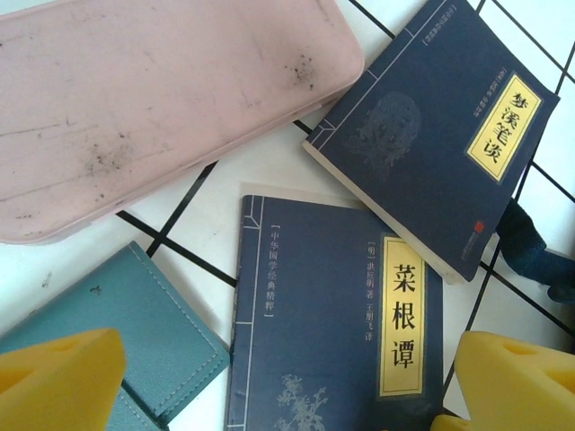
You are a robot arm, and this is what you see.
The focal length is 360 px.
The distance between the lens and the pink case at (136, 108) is 15 cm.
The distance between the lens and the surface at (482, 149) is 24 cm.
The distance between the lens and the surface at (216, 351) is 16 cm.
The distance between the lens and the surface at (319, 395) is 19 cm.
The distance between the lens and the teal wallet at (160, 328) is 16 cm.
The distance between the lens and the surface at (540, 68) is 29 cm.
